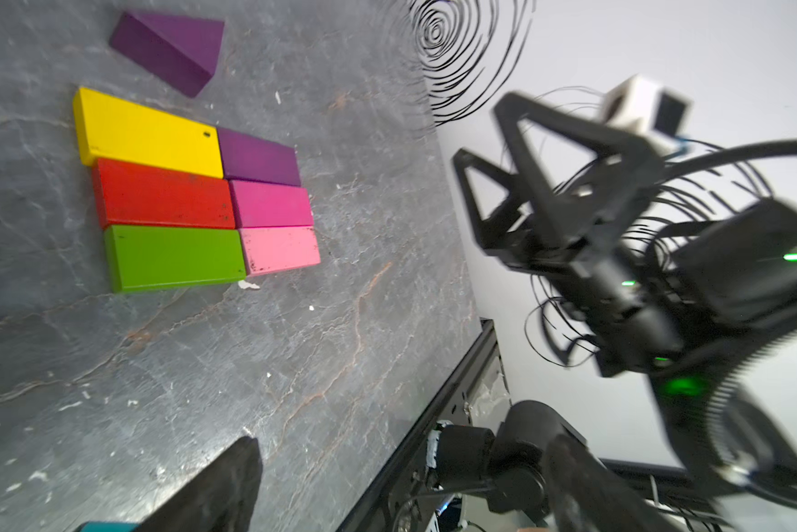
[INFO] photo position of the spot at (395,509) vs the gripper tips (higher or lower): Lower.
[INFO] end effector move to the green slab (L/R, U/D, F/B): 12.3 centimeters to the left, then 2.6 centimeters up, then 7.9 centimeters forward.
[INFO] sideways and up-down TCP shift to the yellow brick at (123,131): 13.7 centimeters to the left, then 8.0 centimeters up.
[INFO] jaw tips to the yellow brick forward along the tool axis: 10.3 centimeters.
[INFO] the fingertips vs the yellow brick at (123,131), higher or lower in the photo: Lower.
